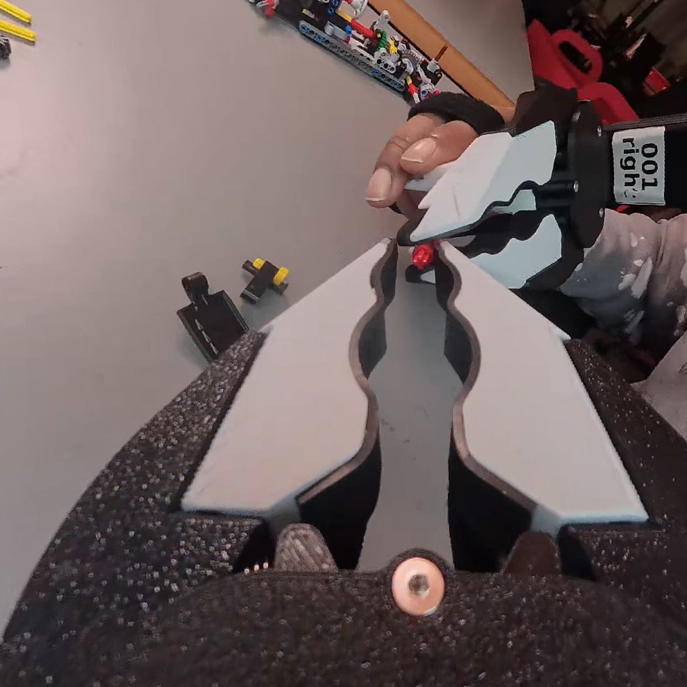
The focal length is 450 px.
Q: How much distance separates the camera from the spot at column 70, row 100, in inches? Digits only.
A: 9.4
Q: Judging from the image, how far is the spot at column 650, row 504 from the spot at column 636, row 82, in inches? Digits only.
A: 198.1
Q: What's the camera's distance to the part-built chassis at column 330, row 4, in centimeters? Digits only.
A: 39.0
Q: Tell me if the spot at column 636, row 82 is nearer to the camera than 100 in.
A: No
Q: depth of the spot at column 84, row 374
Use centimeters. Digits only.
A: 18.3
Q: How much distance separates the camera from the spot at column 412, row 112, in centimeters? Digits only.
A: 20.0
